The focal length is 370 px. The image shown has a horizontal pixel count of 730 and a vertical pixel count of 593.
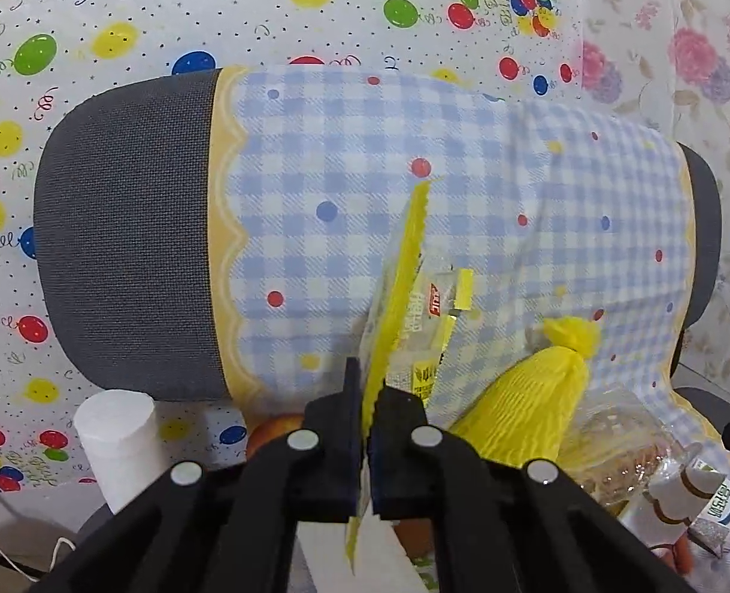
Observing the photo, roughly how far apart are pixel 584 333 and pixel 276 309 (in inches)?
10.88

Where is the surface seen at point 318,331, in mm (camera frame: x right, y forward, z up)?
(-35, 278, -26)

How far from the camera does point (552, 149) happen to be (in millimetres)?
293

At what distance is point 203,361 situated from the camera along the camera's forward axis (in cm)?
27.1

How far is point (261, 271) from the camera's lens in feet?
0.855

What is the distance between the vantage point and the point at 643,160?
327 millimetres

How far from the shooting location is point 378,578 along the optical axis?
8.72 inches

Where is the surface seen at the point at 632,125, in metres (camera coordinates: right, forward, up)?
(0.335, 0.333, 0.208)

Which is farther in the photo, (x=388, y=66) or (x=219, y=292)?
(x=388, y=66)

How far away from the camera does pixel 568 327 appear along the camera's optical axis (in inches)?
12.28

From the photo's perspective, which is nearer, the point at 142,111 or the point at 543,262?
the point at 142,111

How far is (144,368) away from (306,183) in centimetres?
20.1

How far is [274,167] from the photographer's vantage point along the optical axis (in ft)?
0.821

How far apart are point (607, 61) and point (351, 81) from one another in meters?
0.641

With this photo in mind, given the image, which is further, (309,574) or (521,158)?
(521,158)

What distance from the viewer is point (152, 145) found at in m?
0.228

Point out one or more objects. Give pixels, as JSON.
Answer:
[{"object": "yellow-edged clear snack wrapper", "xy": [405, 288]}, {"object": "milk carton", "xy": [715, 497]}]

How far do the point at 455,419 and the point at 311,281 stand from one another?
0.670 feet
